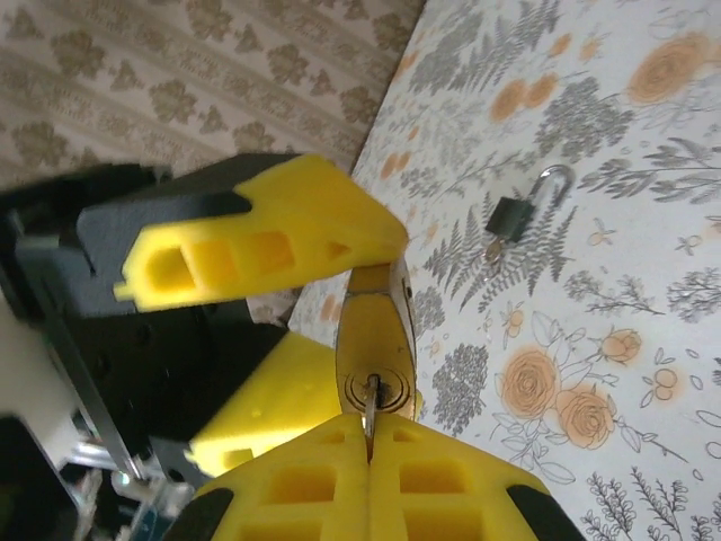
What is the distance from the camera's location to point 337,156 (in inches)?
30.87

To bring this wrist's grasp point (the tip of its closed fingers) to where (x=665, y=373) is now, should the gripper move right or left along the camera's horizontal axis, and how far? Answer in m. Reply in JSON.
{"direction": "right", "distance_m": 0.129}

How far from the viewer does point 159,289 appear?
101 millimetres

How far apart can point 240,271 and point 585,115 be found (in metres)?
0.28

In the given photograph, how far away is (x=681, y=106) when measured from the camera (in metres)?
0.23

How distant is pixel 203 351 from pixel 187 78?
66.2 centimetres

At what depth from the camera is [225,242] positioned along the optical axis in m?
0.10

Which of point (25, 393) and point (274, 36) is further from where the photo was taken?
point (274, 36)

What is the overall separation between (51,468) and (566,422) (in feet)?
0.70

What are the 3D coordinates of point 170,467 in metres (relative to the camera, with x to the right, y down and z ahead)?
(-0.058, 0.059, 0.131)

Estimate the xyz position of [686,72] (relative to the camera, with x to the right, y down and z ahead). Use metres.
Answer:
(0.174, -0.106, 0.235)

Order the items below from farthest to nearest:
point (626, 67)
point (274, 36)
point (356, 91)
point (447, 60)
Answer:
point (356, 91) > point (274, 36) > point (447, 60) > point (626, 67)

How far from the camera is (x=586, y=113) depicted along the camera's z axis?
291mm

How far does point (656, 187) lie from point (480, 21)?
361 mm

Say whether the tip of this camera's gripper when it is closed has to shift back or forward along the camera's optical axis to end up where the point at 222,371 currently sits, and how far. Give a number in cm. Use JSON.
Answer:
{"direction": "forward", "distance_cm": 5.5}

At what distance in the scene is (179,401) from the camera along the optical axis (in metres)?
0.14

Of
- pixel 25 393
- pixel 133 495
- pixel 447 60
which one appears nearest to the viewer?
pixel 25 393

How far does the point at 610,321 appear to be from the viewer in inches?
8.69

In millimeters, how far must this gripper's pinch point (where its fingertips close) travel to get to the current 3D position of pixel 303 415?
36

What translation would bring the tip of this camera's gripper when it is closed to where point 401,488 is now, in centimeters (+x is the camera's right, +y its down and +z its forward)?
(0.4, -0.3, -2.8)

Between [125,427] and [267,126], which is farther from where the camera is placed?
[267,126]

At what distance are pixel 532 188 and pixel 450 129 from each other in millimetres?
178

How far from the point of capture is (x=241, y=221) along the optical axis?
0.09m

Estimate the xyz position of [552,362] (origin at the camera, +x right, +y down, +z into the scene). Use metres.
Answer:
(0.104, 0.051, 0.242)

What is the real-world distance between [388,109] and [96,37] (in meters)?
0.44

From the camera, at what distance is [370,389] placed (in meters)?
0.09

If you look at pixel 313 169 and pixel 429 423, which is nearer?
pixel 313 169
